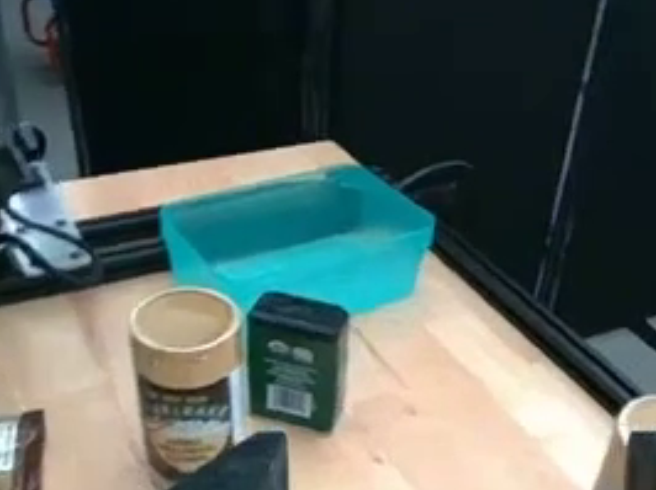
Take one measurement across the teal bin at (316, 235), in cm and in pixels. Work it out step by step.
Real size ≈ 19.9 cm
Edges: (164, 238), (430, 238)
Size in the image = 430 - 164 = 266 px
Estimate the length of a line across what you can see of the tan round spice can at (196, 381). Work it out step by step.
Real size ≈ 5.5 cm
Edges: (136, 384), (242, 379)
Size in the image = √((242 - 136)² + (384 - 379)²) = 106 px
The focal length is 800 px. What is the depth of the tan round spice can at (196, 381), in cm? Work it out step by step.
Distance = focal length × real size / size in the image = 800 × 5.5 / 106 = 41.5 cm
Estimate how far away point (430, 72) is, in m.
1.381
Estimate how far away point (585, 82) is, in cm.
152.4
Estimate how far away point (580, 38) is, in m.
1.461
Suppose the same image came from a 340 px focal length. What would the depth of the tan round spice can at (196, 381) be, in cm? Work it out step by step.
Distance = focal length × real size / size in the image = 340 × 5.5 / 106 = 17.6 cm
